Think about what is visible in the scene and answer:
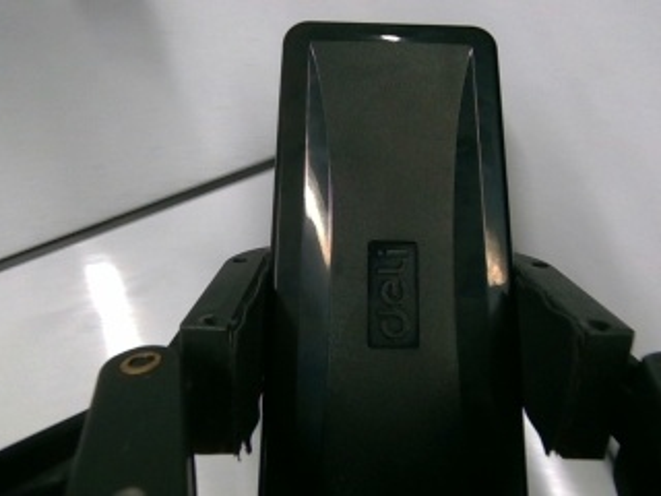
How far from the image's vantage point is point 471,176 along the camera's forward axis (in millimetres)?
84

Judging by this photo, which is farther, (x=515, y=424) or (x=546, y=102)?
(x=546, y=102)

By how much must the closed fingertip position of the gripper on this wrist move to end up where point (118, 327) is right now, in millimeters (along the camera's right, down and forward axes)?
(-66, 14, 6)

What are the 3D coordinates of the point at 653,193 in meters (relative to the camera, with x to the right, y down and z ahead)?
(0.099, -0.017, 0.135)

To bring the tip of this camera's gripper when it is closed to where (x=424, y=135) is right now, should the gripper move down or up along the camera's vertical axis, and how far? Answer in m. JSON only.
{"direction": "up", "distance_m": 0.028}

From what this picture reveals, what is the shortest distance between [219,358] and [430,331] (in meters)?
0.036

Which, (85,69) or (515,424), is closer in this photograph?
(515,424)

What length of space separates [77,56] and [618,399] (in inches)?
6.45

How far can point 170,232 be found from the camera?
0.125 meters

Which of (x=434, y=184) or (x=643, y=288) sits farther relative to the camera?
(x=643, y=288)

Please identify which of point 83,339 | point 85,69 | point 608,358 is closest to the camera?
point 608,358

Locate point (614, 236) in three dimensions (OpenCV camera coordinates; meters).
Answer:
(0.084, -0.003, 0.131)

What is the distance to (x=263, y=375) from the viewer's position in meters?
0.078

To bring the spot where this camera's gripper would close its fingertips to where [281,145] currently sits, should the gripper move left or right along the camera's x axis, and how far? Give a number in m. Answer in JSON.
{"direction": "left", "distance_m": 0.020}

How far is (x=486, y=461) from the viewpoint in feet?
0.241

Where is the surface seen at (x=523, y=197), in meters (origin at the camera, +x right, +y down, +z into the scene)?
(0.058, -0.015, 0.133)

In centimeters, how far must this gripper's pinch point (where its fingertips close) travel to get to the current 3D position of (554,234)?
5.9

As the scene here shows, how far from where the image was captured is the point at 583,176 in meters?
0.135

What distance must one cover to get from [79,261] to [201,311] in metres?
0.074

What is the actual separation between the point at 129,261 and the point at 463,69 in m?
0.096

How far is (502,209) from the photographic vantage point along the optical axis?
0.272 ft

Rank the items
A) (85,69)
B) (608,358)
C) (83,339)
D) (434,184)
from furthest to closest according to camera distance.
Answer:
(85,69) > (83,339) > (434,184) > (608,358)

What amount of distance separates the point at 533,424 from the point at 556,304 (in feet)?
0.067

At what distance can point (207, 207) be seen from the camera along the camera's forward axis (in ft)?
0.416

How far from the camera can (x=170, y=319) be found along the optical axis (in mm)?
119

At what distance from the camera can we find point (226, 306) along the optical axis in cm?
6.8
